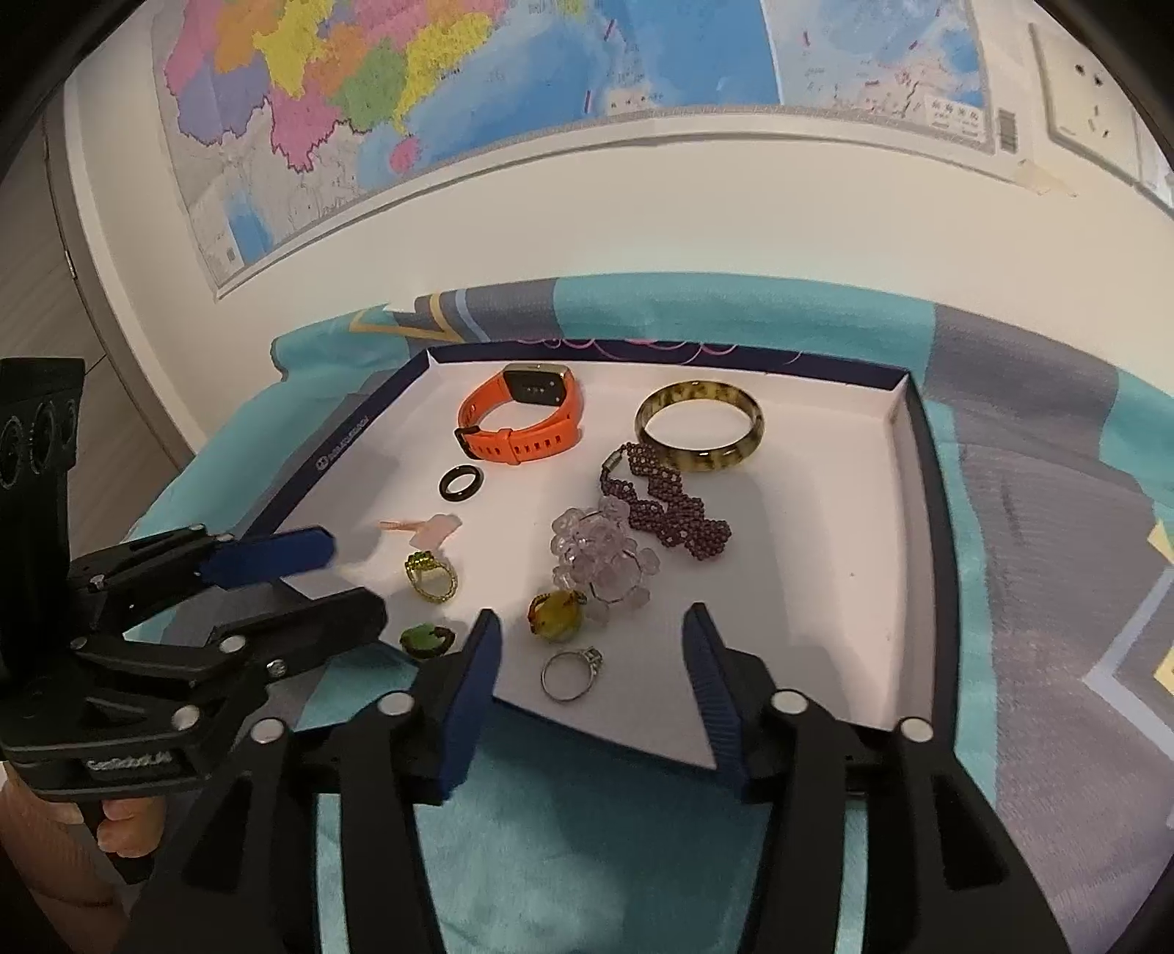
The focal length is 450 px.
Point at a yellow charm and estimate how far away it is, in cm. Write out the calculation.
Location: (556, 614)
Edges: (527, 616), (582, 616)
Size in the image = 582 − 527 = 55 px
True size ≈ 1.9 cm
Distance from the camera = focal length × true size ÷ size in the image = 450 × 1.9 ÷ 55 = 15.5 cm
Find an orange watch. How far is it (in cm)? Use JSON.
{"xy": [552, 385], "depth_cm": 23.6}
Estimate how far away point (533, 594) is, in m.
0.17
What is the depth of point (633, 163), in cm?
22.0
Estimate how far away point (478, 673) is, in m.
0.09
